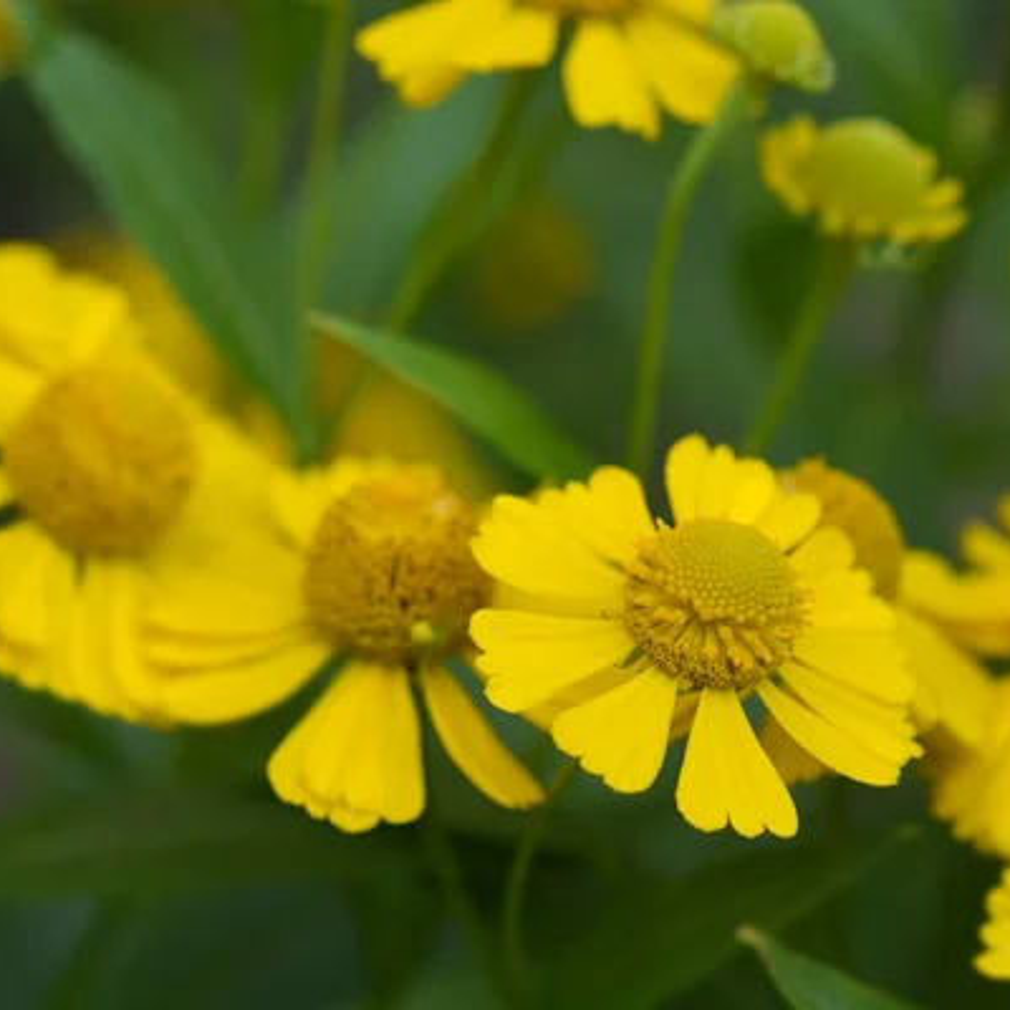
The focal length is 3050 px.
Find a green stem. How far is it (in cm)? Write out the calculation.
Location: (665, 266)
Edge pixels: (629, 463), (736, 84)
Apparent span = sqrt((736 - 629)^2 + (463 - 84)^2) = 394 px
Real span: about 3.3 cm
Distance from the camera = focal length * real span / apparent span = 3050 * 3.3 / 394 = 25.5 cm
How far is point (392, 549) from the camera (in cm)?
24.9
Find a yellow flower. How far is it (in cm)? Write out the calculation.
Location: (695, 635)
Edge pixels: (478, 544), (912, 730)
Apparent span = sqrt((912 - 478)^2 + (730 - 544)^2) = 472 px
Real span: about 3.7 cm
Distance from the camera = focal length * real span / apparent span = 3050 * 3.7 / 472 = 23.9 cm
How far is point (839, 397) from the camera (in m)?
0.359
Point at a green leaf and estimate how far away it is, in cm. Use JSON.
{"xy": [150, 849], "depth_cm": 27.1}
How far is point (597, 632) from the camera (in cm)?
23.9
